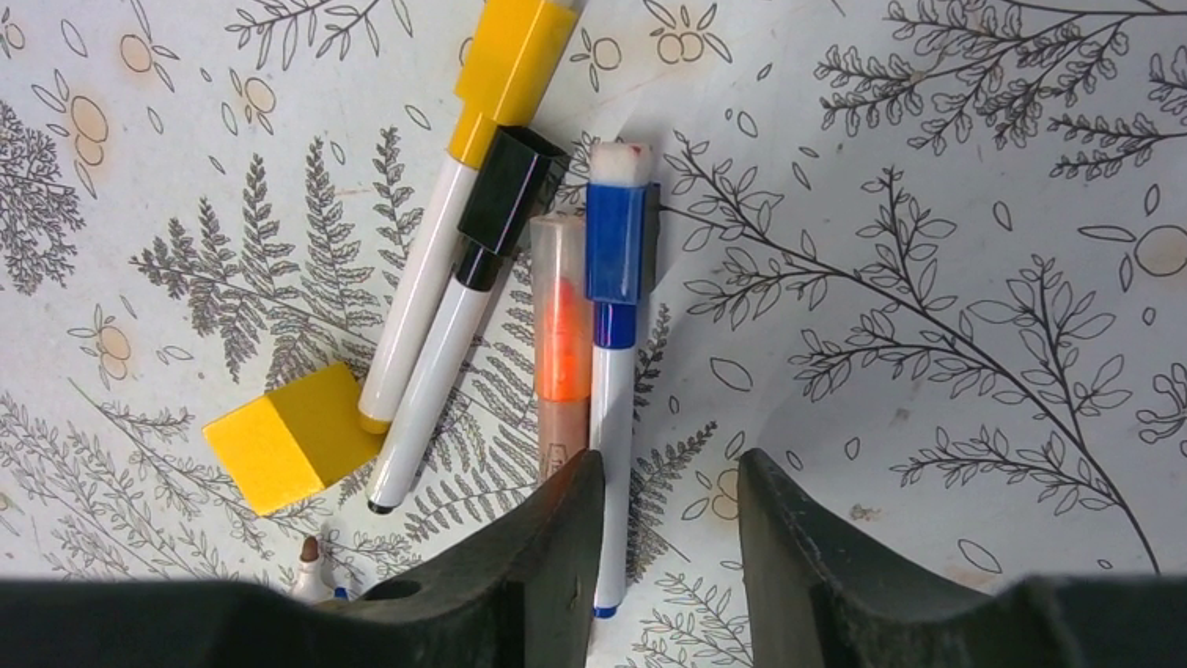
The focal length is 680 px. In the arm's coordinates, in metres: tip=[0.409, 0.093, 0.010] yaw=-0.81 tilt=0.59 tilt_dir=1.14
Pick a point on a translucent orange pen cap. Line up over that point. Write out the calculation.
Translucent orange pen cap: at (562, 378)
Spot straight below the gripper: (677, 448)
Offset right in the image: about -0.022 m
Offset up in the image: about 0.019 m
Image right, in the arm's axes = (cos(yaw), sin(yaw)) = (cos(-0.81), sin(-0.81)) = (0.689, -0.724)
Image up, in the arm's axes = (-sin(yaw), cos(yaw)) = (0.724, 0.689)
Move = offset right * image right + offset up * image up = -0.022 * (0.689, -0.724) + 0.019 * (0.724, 0.689) = (-0.001, 0.029) m
Target = tip + move = (0.409, 0.093) + (-0.001, 0.029) = (0.408, 0.122) m
Length of the move = sqrt((-0.001)^2 + 0.029^2) = 0.029 m
Lined up already (within 0.02 m)? 0.029 >= 0.02, so no
